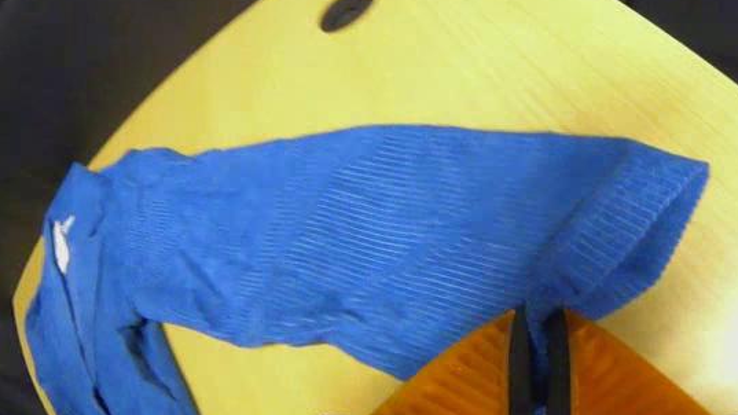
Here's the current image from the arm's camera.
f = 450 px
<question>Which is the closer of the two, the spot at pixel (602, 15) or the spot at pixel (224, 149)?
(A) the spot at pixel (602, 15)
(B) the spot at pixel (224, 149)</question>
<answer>(A)</answer>
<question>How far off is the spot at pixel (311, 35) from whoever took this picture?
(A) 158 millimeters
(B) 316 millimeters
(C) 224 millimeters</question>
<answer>(B)</answer>
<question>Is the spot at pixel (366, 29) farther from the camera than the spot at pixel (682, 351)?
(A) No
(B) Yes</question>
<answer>(B)</answer>
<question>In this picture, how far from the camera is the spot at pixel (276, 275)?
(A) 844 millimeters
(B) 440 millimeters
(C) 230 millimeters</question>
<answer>(C)</answer>
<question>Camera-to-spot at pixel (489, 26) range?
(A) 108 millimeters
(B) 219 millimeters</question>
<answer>(B)</answer>
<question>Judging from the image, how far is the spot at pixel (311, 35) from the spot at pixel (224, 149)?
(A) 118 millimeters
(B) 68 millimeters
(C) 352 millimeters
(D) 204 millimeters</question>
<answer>(A)</answer>
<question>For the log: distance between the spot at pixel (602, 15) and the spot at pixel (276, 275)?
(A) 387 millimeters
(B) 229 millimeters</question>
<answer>(B)</answer>
